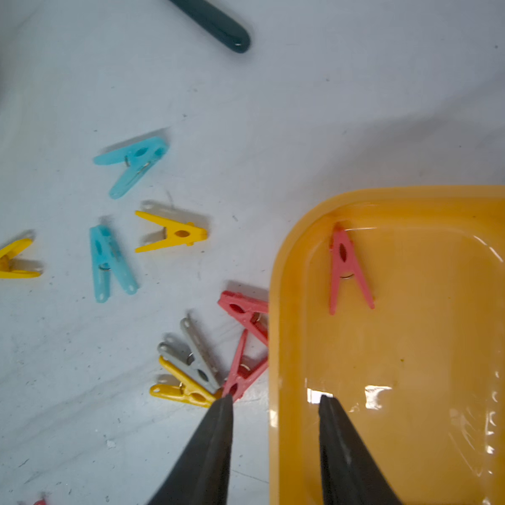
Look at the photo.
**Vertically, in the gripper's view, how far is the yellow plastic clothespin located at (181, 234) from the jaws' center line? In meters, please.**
Up: 0.006 meters.

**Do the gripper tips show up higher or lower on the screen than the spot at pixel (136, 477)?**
Higher.

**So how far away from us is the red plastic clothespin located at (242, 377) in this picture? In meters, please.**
0.208 meters.

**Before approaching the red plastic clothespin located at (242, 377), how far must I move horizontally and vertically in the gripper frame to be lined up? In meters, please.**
Left: 0.027 meters, down: 0.082 meters.

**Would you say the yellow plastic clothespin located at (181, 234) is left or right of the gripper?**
Left.

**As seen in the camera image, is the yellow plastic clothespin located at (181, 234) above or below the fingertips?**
Above.

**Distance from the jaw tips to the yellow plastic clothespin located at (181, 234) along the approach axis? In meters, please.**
0.129 meters.

